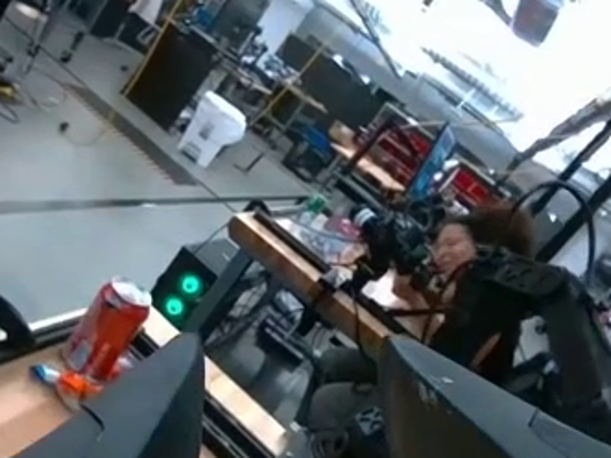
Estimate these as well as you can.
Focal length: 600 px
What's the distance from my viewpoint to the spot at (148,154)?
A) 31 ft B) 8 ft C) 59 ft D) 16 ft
D

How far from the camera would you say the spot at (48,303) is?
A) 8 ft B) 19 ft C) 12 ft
A

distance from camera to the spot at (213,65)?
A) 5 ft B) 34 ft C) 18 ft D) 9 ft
C

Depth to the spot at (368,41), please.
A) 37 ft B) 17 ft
B

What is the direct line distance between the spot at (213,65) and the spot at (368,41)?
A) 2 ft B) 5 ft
B

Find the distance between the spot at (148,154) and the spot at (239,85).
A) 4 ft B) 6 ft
A

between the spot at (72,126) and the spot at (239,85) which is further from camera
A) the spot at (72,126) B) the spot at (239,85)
B

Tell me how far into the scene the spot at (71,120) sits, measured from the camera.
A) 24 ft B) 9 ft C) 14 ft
C

